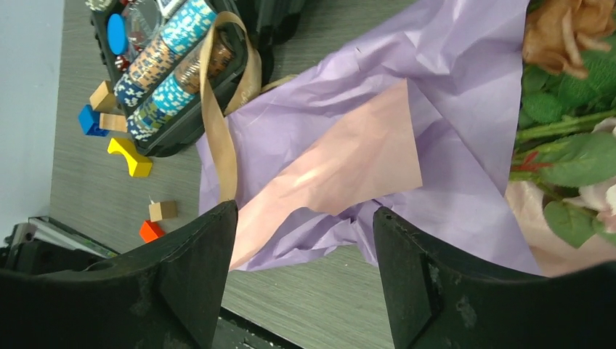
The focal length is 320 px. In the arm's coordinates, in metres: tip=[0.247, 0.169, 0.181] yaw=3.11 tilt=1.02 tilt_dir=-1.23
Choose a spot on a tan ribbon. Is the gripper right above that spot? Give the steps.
Tan ribbon: pixel (249, 86)
Spot straight below the gripper: (395, 199)
Gap right in the picture ≈ -0.141 m
Gap up in the picture ≈ 0.116 m
Picture right, in the arm's axes = (cos(yaw), sin(yaw)) = (cos(3.11), sin(3.11)) = (-1.000, 0.032)
Picture up, in the arm's axes = (-sin(yaw), cos(yaw)) = (-0.032, -1.000)
Move = gap right × picture right + gap up × picture up = -0.141 × (-1.000, 0.032) + 0.116 × (-0.032, -1.000) = (0.137, -0.121) m
Target = tip + move = (0.247, 0.169) + (0.137, -0.121) = (0.384, 0.048) m
Length of the move = √(0.137² + (-0.121)²) = 0.183 m
Lined up (within 0.02 m)? 0.183 ≥ 0.02, so no
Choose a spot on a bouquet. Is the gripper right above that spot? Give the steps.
Bouquet: pixel (563, 161)
Spot straight below the gripper: (395, 199)
Gap right in the picture ≈ 0.117 m
Gap up in the picture ≈ 0.028 m
Picture right, in the arm's axes = (cos(yaw), sin(yaw)) = (cos(3.11), sin(3.11)) = (-1.000, 0.032)
Picture up, in the arm's axes = (-sin(yaw), cos(yaw)) = (-0.032, -1.000)
Move = gap right × picture right + gap up × picture up = 0.117 × (-1.000, 0.032) + 0.028 × (-0.032, -1.000) = (-0.118, -0.024) m
Target = tip + move = (0.247, 0.169) + (-0.118, -0.024) = (0.129, 0.145) m
Length of the move = √((-0.118)² + (-0.024)²) = 0.120 m
Lined up (within 0.02 m)? 0.120 ≥ 0.02, so no
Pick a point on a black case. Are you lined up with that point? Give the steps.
Black case: pixel (270, 16)
Spot straight below the gripper: (395, 199)
Gap right in the picture ≈ -0.082 m
Gap up in the picture ≈ 0.155 m
Picture right, in the arm's axes = (cos(yaw), sin(yaw)) = (cos(3.11), sin(3.11)) = (-1.000, 0.032)
Picture up, in the arm's axes = (-sin(yaw), cos(yaw)) = (-0.032, -1.000)
Move = gap right × picture right + gap up × picture up = -0.082 × (-1.000, 0.032) + 0.155 × (-0.032, -1.000) = (0.077, -0.158) m
Target = tip + move = (0.247, 0.169) + (0.077, -0.158) = (0.324, 0.011) m
Length of the move = √(0.077² + (-0.158)²) = 0.176 m
Lined up (within 0.02 m)? 0.176 ≥ 0.02, so no
